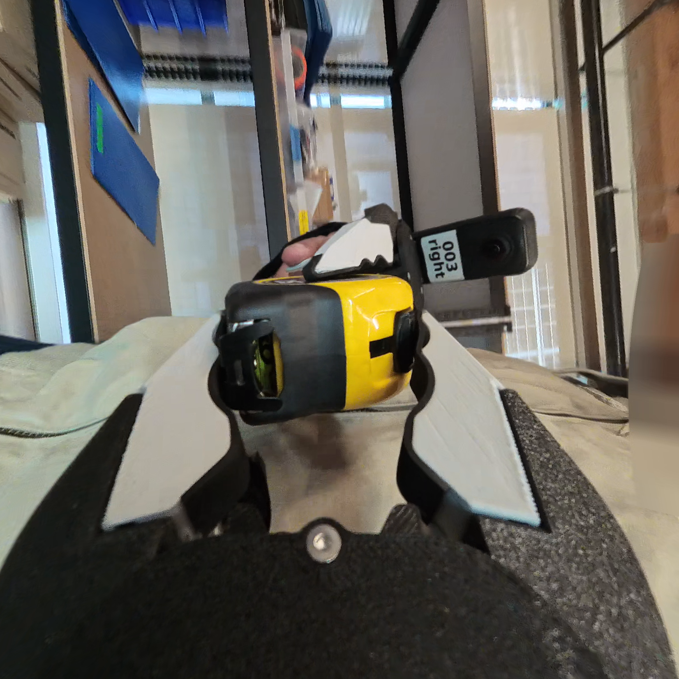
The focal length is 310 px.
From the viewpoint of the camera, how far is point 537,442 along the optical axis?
0.076m

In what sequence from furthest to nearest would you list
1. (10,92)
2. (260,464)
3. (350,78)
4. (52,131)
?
(350,78) → (10,92) → (52,131) → (260,464)

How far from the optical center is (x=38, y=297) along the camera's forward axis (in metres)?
1.268

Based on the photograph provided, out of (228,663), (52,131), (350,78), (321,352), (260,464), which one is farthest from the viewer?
(350,78)

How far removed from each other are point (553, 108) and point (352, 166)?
1.209m

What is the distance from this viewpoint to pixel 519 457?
0.072m

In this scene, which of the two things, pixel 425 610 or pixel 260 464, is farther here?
pixel 260 464

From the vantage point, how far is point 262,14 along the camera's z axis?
2.799ft

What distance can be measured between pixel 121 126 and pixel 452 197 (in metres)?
1.185

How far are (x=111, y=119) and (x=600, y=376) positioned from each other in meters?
1.388

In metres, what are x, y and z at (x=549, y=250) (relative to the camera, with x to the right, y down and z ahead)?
(1.166, -0.498, 1.802)

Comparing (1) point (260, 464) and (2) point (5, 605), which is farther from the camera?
(1) point (260, 464)

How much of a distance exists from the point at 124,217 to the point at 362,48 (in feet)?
4.580

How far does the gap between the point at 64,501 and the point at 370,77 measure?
6.558ft

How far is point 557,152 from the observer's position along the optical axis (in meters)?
1.796

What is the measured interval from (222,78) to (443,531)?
1.915m

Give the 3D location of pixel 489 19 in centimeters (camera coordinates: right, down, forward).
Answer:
(79.4, -170.5, 170.9)

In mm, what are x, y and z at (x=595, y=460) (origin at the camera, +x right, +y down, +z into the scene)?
(157, 75, 201)

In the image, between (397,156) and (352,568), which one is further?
(397,156)

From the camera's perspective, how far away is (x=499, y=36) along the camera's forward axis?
1.719m

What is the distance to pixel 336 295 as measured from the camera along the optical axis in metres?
0.111

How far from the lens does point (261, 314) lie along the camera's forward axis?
0.337 feet

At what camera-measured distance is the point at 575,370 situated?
433mm
